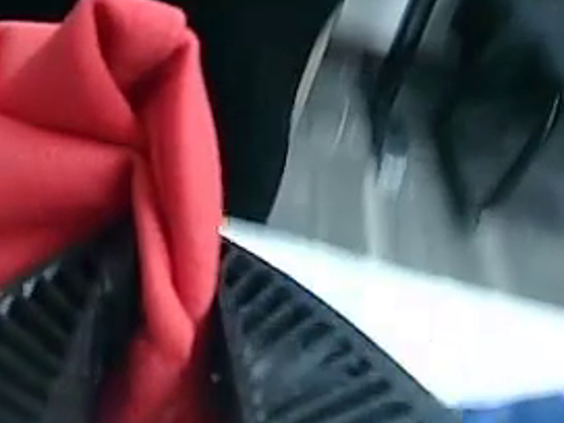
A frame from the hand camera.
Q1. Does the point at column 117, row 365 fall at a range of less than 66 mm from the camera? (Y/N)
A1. N

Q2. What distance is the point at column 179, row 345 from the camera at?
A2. Looks like 123 mm.

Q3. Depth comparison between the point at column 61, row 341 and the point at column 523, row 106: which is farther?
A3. The point at column 523, row 106 is the more distant one.

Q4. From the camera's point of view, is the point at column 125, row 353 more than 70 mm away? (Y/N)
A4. Y

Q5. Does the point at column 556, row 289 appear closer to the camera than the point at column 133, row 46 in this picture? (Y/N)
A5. N

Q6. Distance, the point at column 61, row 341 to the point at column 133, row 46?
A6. I'd say 45 mm.

